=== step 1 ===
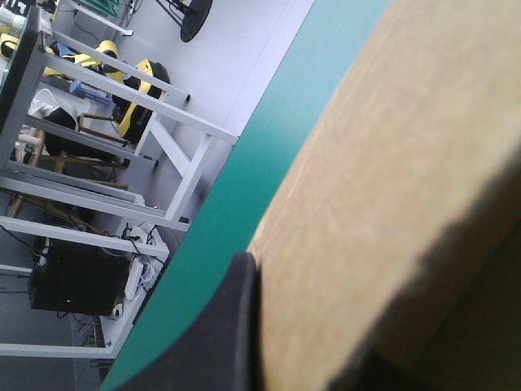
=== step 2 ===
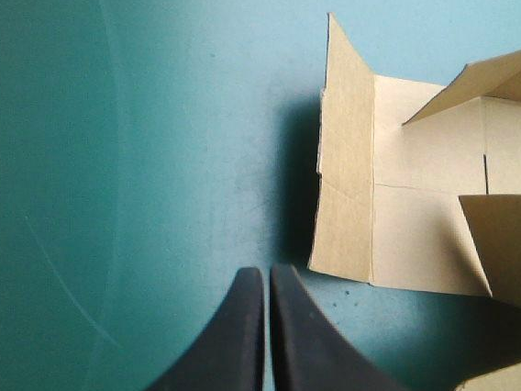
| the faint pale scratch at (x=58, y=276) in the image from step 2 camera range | 0.31 meters |
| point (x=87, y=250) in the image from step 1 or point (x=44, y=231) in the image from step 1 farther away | point (x=87, y=250) in the image from step 1 |
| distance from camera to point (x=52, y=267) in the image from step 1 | 2.36 meters |
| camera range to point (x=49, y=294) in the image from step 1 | 2.38 meters |
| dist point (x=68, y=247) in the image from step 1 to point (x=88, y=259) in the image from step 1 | 0.15 meters |
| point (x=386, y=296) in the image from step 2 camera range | 0.36 meters |
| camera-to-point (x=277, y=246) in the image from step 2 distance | 0.35 meters |
